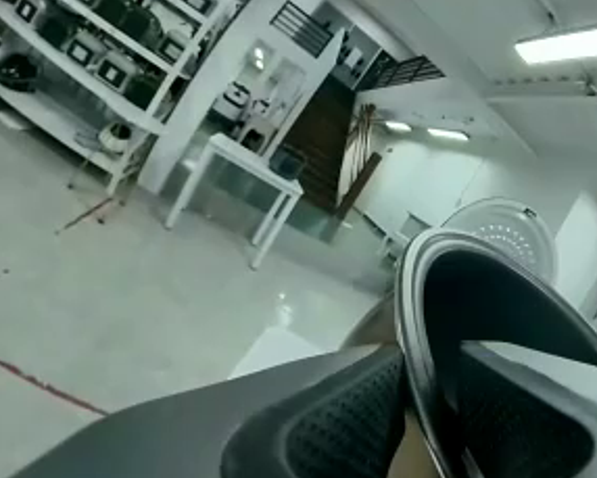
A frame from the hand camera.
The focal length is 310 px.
| farther object (the spot at (572, 69) | the spot at (520, 113)) | the spot at (520, 113) |
| farther object (the spot at (535, 69) | the spot at (466, 72)) | the spot at (466, 72) |
| farther object (the spot at (556, 188) | the spot at (541, 264)) | the spot at (556, 188) |
| 3D dist the spot at (572, 289) to the spot at (466, 72) | 300 centimeters |
| estimated depth of the spot at (572, 289) | 287 centimeters |
| 3D dist the spot at (541, 264) to the spot at (520, 113) | 348 centimeters |
